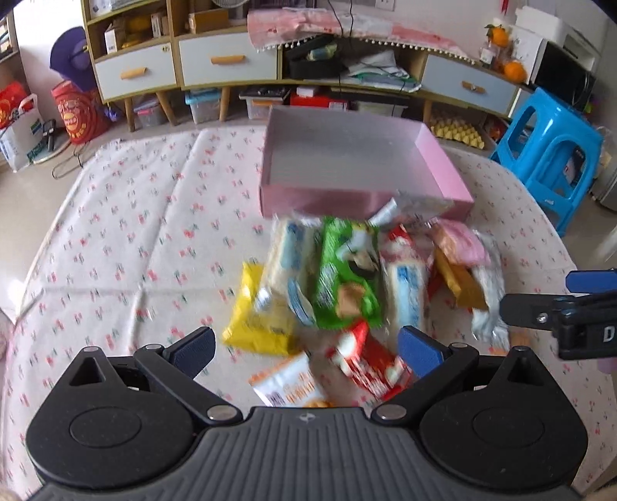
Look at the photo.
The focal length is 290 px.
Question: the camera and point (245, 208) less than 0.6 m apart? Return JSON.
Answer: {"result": true}

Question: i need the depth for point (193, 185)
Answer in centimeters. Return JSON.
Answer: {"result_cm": 33.6}

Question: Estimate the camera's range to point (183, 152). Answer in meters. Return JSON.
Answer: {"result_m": 0.380}

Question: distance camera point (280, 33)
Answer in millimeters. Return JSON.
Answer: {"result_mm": 739}

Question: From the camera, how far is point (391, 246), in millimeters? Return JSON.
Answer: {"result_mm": 263}

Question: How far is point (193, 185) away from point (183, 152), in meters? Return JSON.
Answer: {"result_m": 0.090}

